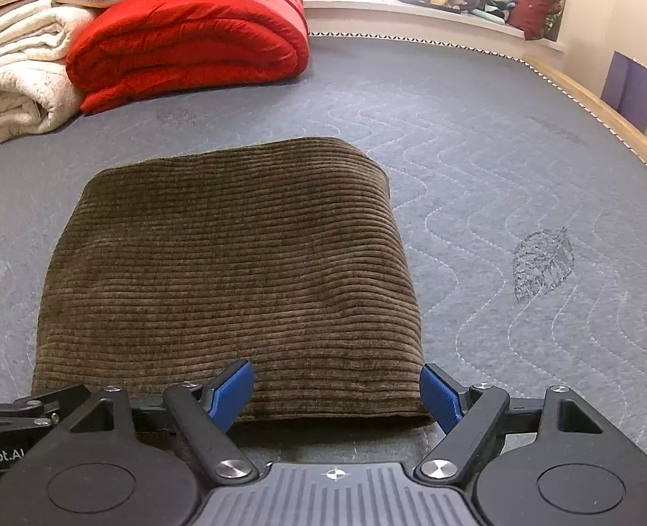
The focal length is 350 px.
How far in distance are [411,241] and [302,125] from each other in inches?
12.62

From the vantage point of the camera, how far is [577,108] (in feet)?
2.616

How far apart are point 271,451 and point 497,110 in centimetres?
80.5

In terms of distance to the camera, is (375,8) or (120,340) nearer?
(120,340)

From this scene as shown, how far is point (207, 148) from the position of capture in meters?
0.535

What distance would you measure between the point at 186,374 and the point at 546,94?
46.00 inches

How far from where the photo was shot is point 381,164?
0.498 meters

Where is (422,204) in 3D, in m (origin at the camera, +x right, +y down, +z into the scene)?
(0.127, -0.077, 0.436)

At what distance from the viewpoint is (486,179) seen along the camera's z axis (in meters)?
0.480

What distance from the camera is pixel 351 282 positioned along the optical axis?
0.819ft

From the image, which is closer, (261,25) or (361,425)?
(361,425)

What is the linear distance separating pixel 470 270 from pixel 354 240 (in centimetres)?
16.0

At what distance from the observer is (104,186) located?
29.5 centimetres

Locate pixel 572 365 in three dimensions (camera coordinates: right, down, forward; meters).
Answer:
(0.244, 0.097, 0.267)

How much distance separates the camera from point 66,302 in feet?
0.763

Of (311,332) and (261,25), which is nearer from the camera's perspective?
(311,332)

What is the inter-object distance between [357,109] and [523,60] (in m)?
1.026

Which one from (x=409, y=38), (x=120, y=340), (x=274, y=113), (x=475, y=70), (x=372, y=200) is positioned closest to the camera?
(x=120, y=340)

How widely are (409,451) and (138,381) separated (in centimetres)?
19.8

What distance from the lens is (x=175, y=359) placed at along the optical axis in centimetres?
21.5

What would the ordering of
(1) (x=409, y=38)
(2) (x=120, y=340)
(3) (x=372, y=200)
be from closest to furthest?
(2) (x=120, y=340)
(3) (x=372, y=200)
(1) (x=409, y=38)

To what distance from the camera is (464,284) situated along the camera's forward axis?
34.5 centimetres

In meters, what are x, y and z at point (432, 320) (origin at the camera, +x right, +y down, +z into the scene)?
(0.101, 0.053, 0.311)
